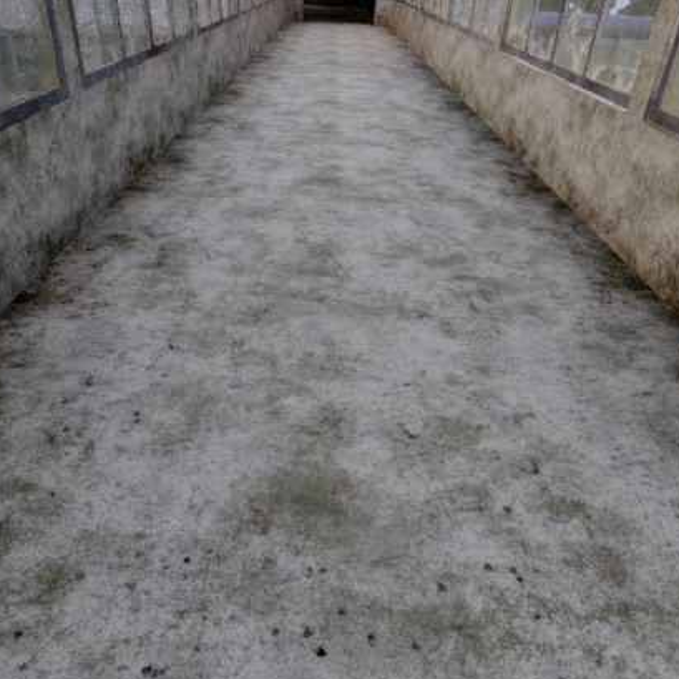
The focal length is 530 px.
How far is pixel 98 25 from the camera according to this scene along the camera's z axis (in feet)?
53.4

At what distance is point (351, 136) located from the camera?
5.35 metres

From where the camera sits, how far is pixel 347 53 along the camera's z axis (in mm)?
10570

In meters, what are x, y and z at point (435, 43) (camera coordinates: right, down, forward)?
(1.76, -5.39, 9.04)

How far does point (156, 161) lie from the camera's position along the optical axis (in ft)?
14.5

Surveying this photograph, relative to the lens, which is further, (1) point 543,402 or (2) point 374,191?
(2) point 374,191

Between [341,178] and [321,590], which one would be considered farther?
[341,178]

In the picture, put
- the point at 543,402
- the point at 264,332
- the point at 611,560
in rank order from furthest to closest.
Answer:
1. the point at 264,332
2. the point at 543,402
3. the point at 611,560

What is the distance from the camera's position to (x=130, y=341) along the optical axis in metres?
2.43

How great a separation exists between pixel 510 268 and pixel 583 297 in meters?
0.44

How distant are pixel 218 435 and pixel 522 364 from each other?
136cm

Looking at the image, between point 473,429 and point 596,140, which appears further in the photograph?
point 596,140

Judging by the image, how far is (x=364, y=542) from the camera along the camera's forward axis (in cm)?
172

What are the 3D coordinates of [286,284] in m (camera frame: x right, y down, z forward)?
(-0.29, -0.31, 2.90)

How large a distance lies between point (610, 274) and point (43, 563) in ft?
10.1

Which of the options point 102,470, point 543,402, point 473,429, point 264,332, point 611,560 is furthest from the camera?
point 264,332

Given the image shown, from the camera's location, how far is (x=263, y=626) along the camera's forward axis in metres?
1.52

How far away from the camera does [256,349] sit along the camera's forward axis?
2435 millimetres

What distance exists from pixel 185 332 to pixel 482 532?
4.98 feet

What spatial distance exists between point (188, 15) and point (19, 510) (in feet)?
17.8

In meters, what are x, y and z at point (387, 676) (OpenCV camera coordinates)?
(0.12, 0.81, 1.44)

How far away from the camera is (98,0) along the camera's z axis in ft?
52.1

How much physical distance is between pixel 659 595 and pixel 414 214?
2.69 metres
